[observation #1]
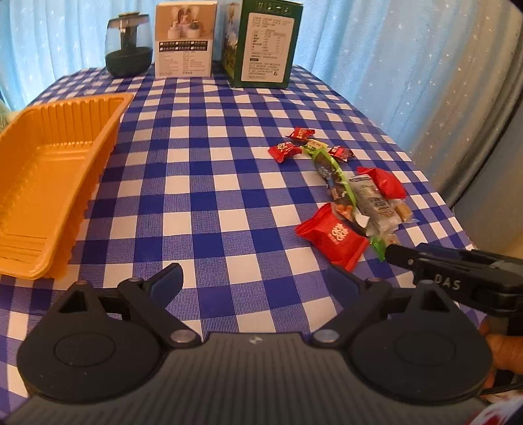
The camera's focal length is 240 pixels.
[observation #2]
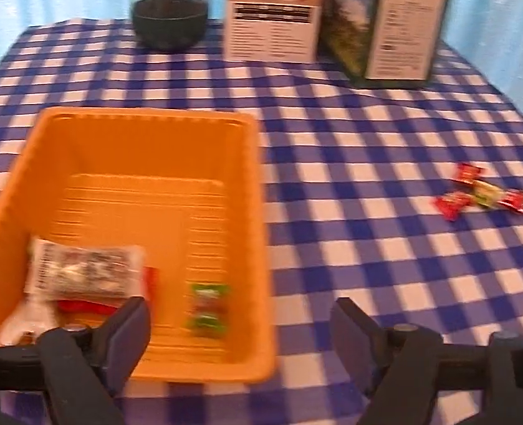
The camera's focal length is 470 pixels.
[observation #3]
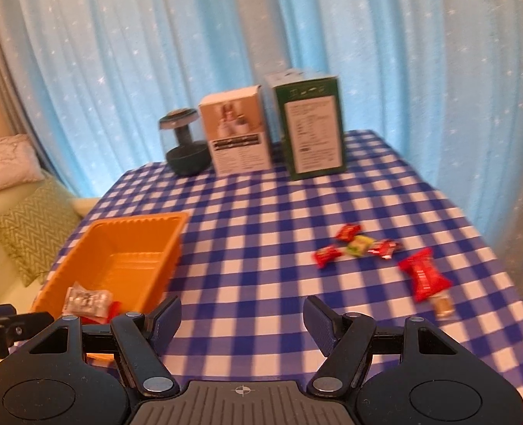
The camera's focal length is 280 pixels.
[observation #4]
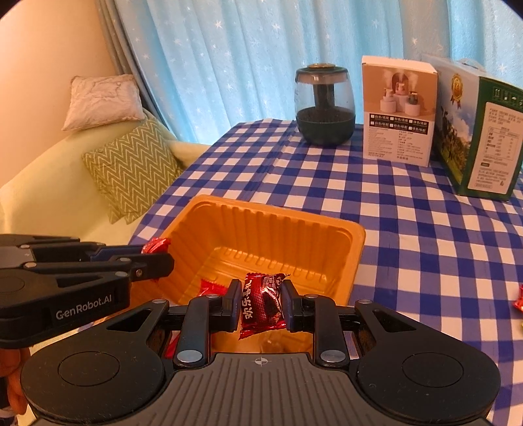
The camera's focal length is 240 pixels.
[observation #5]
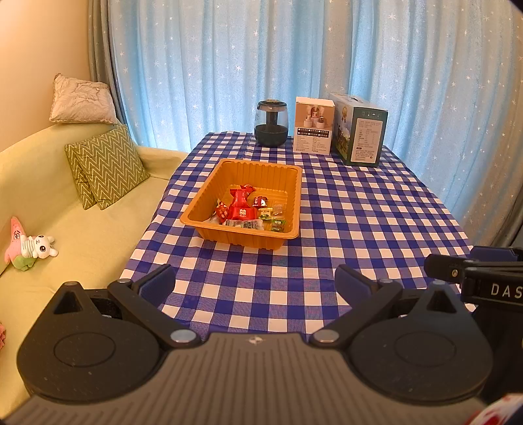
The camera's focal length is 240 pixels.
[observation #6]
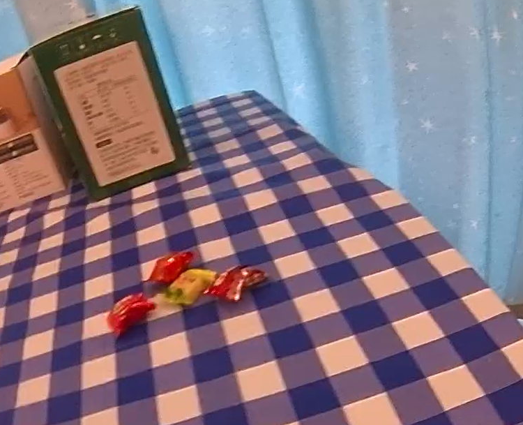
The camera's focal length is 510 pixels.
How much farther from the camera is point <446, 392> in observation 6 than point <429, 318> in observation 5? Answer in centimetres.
23 cm.

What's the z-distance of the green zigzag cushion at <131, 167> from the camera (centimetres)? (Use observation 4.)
~96 cm.

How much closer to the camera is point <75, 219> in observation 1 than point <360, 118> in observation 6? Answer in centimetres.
74 cm.

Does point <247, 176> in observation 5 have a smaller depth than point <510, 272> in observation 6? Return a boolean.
True

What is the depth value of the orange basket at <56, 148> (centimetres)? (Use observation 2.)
~41 cm.

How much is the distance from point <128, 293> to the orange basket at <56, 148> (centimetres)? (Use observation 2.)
~19 cm.

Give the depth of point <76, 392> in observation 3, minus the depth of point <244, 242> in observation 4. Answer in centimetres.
-26 cm.

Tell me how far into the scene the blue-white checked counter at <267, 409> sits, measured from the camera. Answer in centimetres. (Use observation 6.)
~30 cm.

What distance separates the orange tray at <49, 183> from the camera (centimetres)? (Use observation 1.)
~23 cm.

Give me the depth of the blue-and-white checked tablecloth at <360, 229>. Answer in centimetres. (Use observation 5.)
~51 cm.

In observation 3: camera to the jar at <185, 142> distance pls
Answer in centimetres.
~72 cm.

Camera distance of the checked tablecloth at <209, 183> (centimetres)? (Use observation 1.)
~27 cm.

